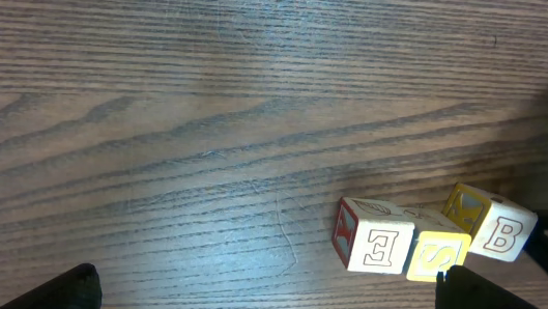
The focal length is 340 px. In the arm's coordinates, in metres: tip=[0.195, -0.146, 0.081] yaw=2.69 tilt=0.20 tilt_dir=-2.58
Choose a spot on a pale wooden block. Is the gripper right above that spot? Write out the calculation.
Pale wooden block: pixel (372, 236)
Where the gripper would land: (246, 178)
Gap right in the picture ≈ 0.061 m
Gap up in the picture ≈ -0.023 m
Picture right, in the arm's axes = (cos(yaw), sin(yaw)) = (cos(2.69), sin(2.69)) = (-0.900, 0.436)
Picture up, in the arm's axes = (-sin(yaw), cos(yaw)) = (-0.436, -0.900)
Move = gap right · picture right + gap up · picture up = 0.061 · (-0.900, 0.436) + (-0.023) · (-0.436, -0.900) = (-0.045, 0.047) m
Goal = tip + move = (0.195, -0.146) + (-0.045, 0.047) = (0.150, -0.099) m
Length of the move = √((-0.045)² + 0.047²) = 0.065 m
Lined up (within 0.02 m)? 0.065 ≥ 0.02, so no
